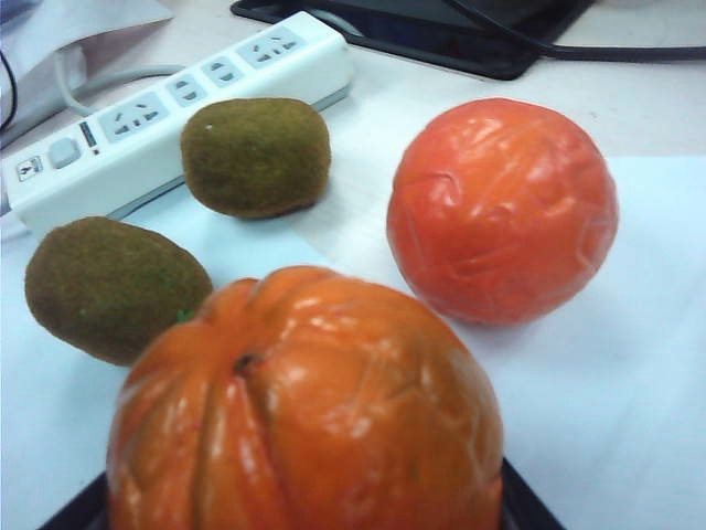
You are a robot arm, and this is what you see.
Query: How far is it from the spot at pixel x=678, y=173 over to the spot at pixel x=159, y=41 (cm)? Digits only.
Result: 39
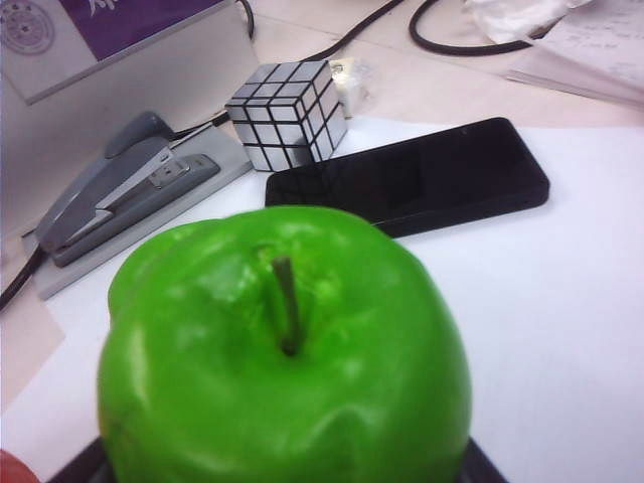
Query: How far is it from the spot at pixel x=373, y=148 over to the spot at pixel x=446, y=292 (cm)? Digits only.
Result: 12
